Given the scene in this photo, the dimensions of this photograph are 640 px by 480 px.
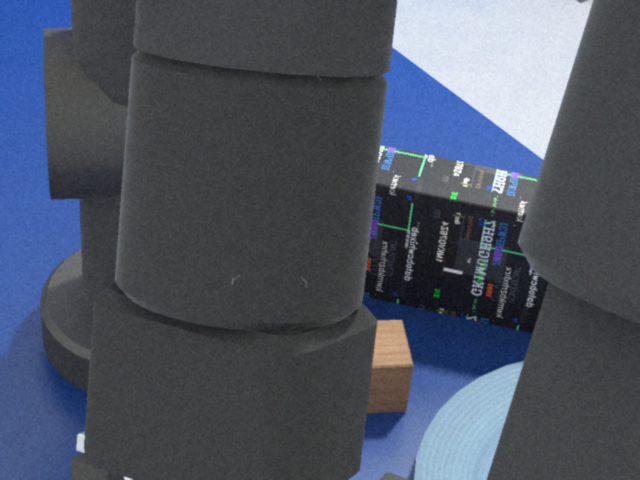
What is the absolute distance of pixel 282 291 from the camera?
0.373m

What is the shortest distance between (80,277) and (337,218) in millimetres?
513

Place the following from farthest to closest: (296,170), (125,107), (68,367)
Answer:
(68,367)
(125,107)
(296,170)

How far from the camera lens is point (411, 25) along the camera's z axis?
295.7 centimetres

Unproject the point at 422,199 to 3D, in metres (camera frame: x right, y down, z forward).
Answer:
(0.063, -0.025, 0.865)

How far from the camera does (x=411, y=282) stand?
2.976 ft

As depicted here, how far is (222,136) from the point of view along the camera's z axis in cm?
36.2

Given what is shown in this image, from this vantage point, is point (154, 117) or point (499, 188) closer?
point (154, 117)

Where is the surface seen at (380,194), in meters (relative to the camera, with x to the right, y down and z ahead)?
(0.037, -0.028, 0.870)

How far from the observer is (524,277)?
883 millimetres

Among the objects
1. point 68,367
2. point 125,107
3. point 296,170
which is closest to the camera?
point 296,170

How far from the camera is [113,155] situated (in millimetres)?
734

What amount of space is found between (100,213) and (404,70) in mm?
424

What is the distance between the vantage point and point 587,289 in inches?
8.61

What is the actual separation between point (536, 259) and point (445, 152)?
0.833m

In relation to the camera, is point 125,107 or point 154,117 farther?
point 125,107

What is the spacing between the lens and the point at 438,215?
86.9 cm

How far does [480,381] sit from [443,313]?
0.077 meters

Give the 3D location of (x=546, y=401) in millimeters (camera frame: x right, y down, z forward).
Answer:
(38, 27, 235)

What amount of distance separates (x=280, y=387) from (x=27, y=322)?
537mm

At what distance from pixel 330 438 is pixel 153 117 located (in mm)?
103

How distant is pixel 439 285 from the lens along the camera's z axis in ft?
2.963

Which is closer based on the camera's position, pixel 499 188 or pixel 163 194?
pixel 163 194
